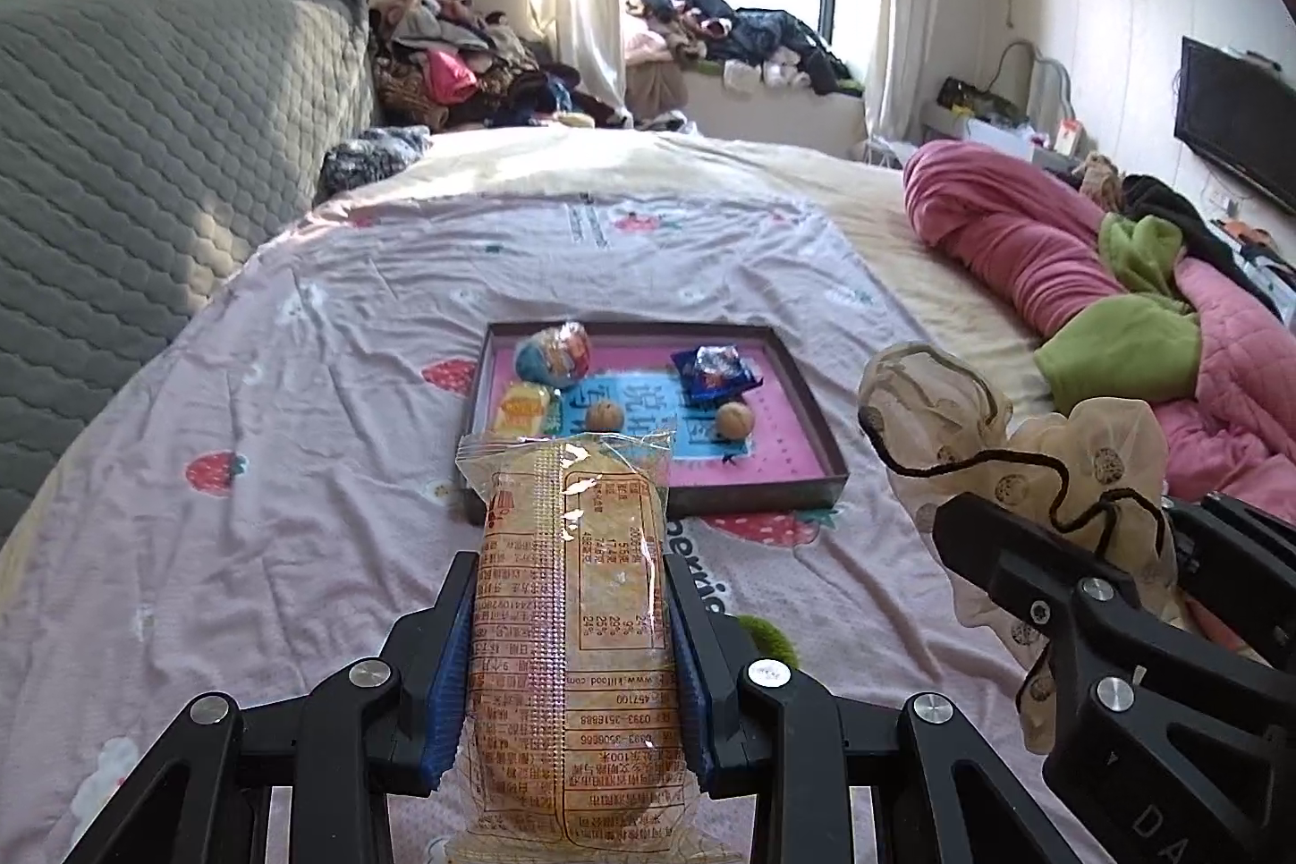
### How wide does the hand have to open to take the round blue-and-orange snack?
7.0 cm

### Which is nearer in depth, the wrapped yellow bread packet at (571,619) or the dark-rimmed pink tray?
The wrapped yellow bread packet

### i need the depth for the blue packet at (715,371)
50.6 cm

